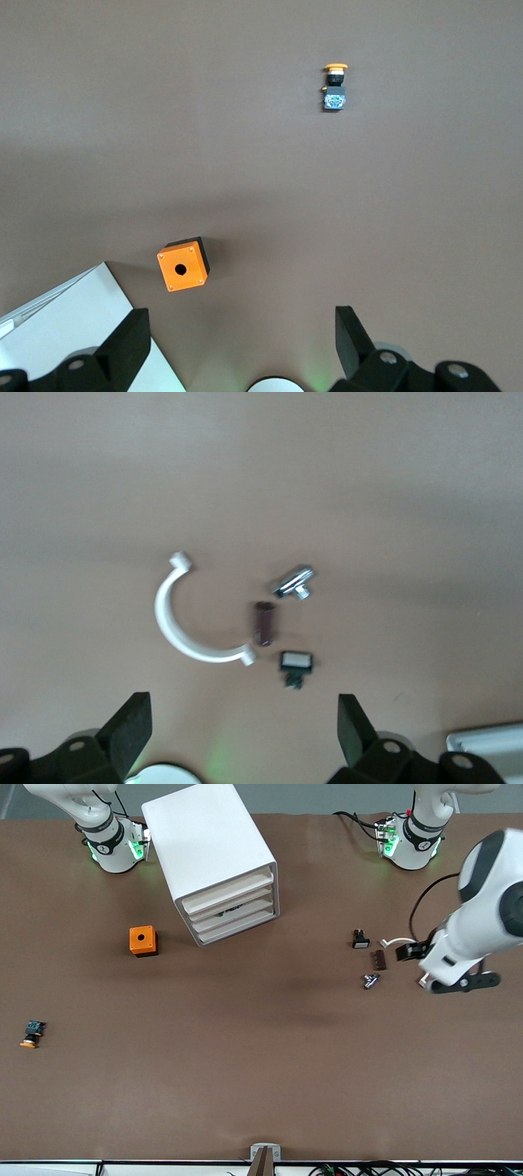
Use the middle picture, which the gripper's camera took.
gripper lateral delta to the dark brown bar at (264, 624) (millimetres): right by 10
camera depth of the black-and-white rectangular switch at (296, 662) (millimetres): 475
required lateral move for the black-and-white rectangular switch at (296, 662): right
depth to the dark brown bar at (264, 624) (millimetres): 454
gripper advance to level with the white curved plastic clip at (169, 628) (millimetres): 317
